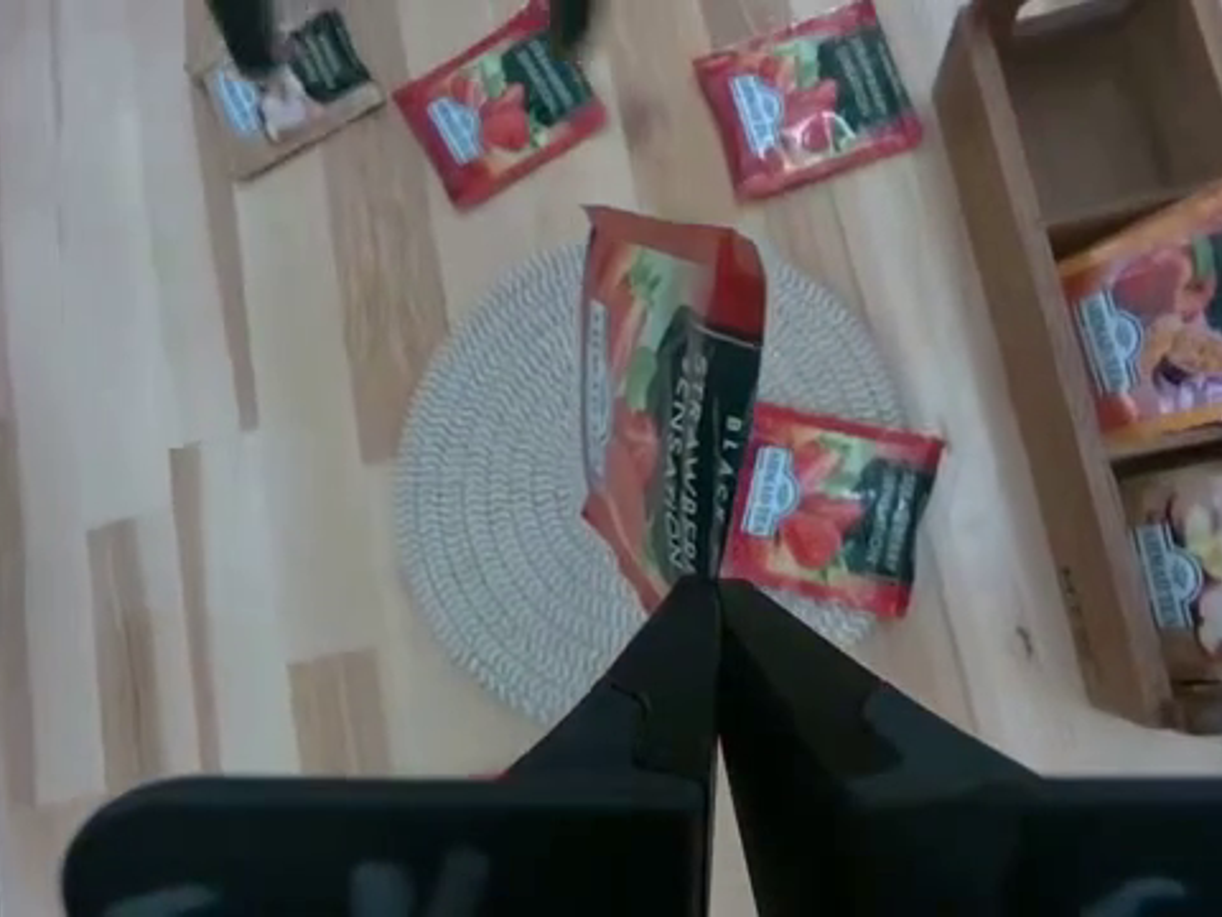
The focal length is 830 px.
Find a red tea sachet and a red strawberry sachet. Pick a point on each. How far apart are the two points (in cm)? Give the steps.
Red tea sachet: pixel (838, 472), depth ≈ 29.6 cm
Red strawberry sachet: pixel (505, 105), depth ≈ 35.0 cm
Gap in the image plane ≈ 20.2 cm
Depth gap = 35.0 - 29.6 = 5.4 cm
Total distance = √(gap in the image plane² + depth gap²) = √(20.2² + 5.4²) = 20.9 cm
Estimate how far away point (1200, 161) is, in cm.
27.9
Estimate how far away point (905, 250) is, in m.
0.32
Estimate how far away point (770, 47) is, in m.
0.34
